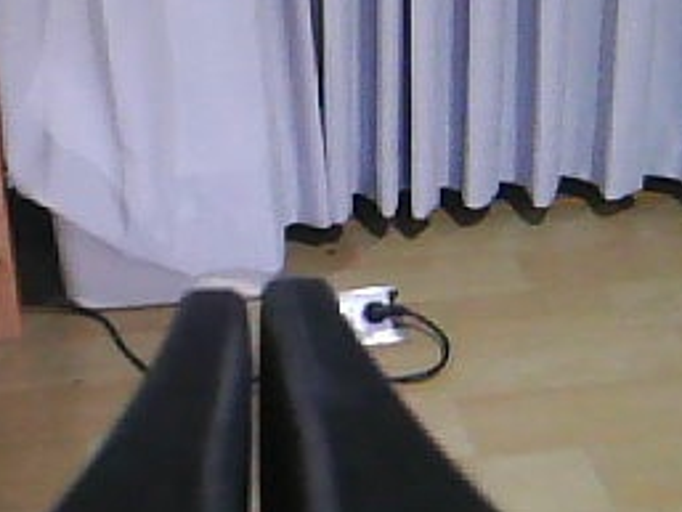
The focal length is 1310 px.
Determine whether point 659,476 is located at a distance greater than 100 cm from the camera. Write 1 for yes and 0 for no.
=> 1
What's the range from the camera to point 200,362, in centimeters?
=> 10.3
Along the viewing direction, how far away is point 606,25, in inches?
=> 84.4
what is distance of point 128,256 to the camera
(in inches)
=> 75.4
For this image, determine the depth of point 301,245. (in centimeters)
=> 220.9
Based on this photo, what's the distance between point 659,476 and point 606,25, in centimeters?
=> 78.4
